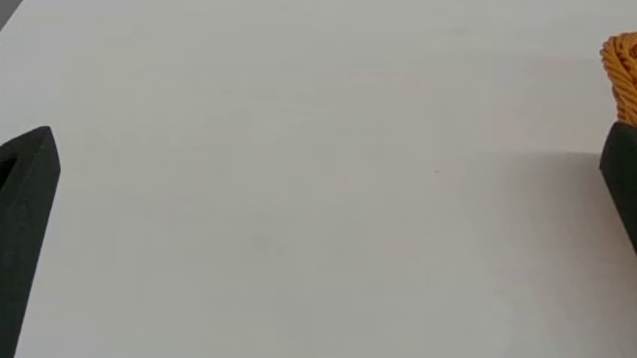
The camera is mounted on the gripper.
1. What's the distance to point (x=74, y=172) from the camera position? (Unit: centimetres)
It's 43.7 centimetres away.
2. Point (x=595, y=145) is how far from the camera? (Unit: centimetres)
It's about 50.5 centimetres away.
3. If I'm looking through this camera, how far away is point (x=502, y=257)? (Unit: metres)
0.414 metres, roughly.
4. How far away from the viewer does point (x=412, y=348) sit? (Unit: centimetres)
Roughly 35.9 centimetres.
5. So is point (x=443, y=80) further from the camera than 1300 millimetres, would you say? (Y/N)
N.
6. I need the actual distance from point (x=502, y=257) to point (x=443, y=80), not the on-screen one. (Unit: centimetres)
Roughly 18.4 centimetres.
